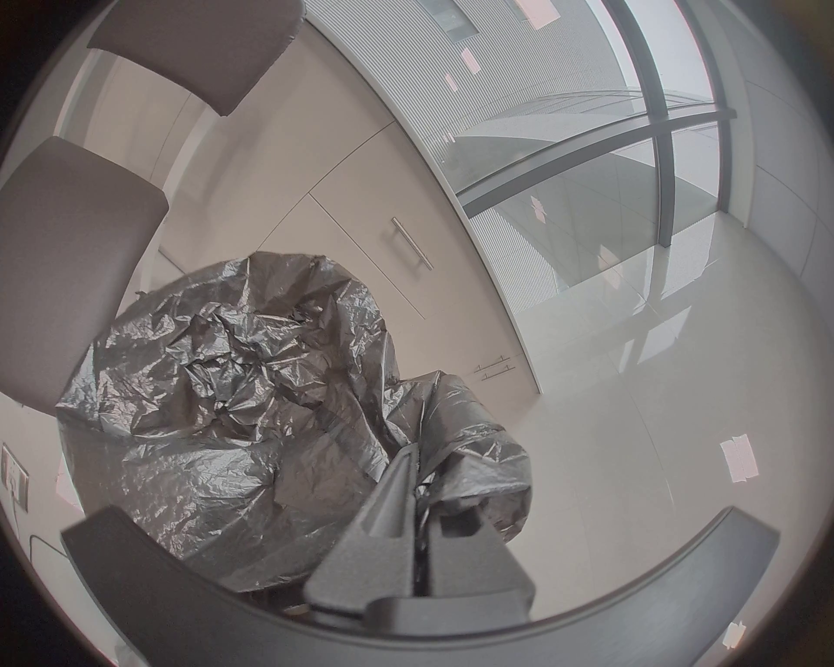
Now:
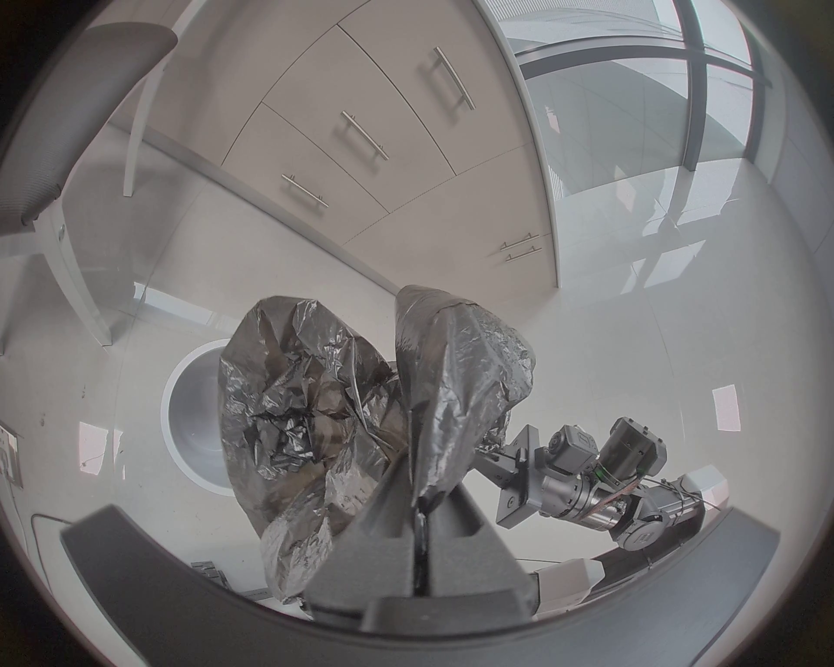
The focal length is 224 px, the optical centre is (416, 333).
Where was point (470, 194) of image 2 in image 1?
[440, 332]
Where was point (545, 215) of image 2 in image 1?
[514, 340]
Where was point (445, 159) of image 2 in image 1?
[413, 307]
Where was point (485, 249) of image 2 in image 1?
[461, 372]
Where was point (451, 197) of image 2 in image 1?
[423, 336]
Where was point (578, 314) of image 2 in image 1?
[561, 418]
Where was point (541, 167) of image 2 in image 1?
[503, 304]
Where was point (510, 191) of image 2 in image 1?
[477, 326]
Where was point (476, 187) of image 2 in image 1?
[445, 327]
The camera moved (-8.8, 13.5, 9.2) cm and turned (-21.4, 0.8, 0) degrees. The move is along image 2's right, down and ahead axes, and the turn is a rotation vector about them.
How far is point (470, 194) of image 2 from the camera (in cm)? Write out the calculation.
Same point in image 1: (440, 332)
Lens distortion: too large to triangulate
Estimated depth ≈ 56.9 cm
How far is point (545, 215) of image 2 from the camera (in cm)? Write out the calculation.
Same point in image 1: (514, 340)
Lens distortion: too large to triangulate
Estimated depth ≈ 62.2 cm
